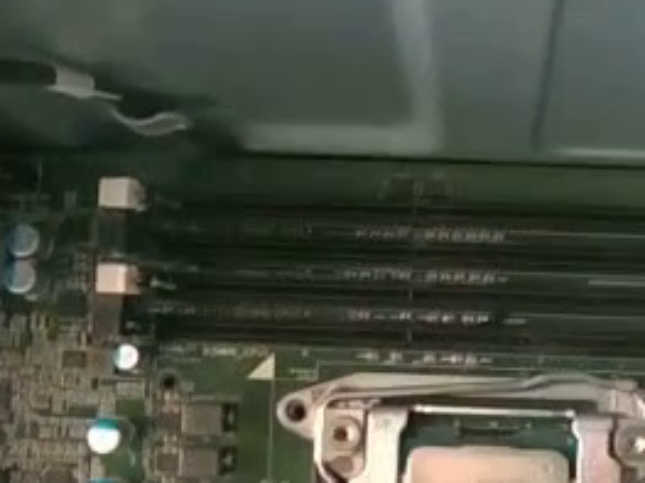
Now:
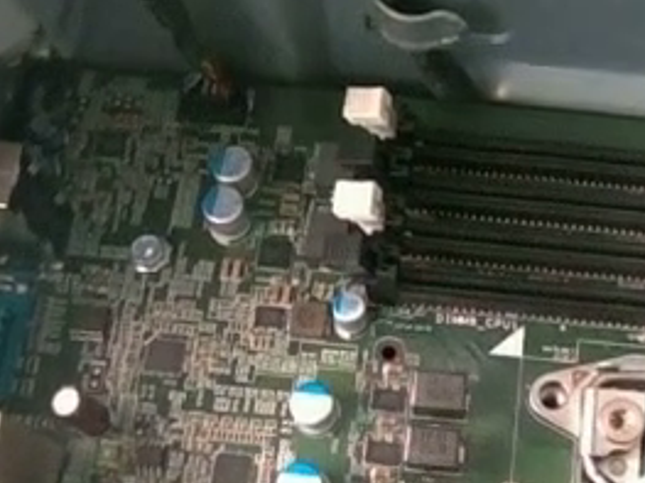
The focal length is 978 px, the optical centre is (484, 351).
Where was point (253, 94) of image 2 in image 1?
[41, 165]
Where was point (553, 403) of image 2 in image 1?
[298, 415]
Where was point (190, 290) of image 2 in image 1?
[9, 341]
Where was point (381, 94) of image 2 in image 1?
[128, 183]
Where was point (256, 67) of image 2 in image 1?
[38, 142]
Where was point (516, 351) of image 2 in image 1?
[268, 374]
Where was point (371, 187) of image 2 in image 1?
[123, 268]
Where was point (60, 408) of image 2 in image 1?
out of view
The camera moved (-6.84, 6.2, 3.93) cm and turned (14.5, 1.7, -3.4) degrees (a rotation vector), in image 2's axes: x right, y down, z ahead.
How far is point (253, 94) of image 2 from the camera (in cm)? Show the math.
Match in image 1: (41, 165)
Lens distortion: small
Without the rotation = (41, 165) rotated by (-14.5, -1.7, 3.4) degrees = (19, 387)
Disparity in y = 387 − 94 = 293 px
Pixels from centre = 387 − 351 = 36 px
Depth = (focal length × move down − pixels from centre × move ahead) / disparity = (978 × 6.2 − 36 × 3.93) / 293 = (6063.6 − 141.48) / 293 = 5922.12 / 293 = 20.2 cm
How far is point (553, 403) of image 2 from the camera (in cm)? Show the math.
Match in image 1: (298, 415)
Lens distortion: small
Without the rotation = (298, 415) rotated by (-14.5, -1.7, 3.4) degrees = (246, 661)
Disparity in x = 246 − 553 = -307 px
Pixels from centre = 246 − 484 = -238 px
Depth = (focal length × move right − pixels from centre × move ahead) / disparity = (978 × (-6.84) − (-238) × 3.93) / (-307) = (-6689.52 − (-935.34)) / (-307) = -5754.18 / (-307) = 18.7 cm
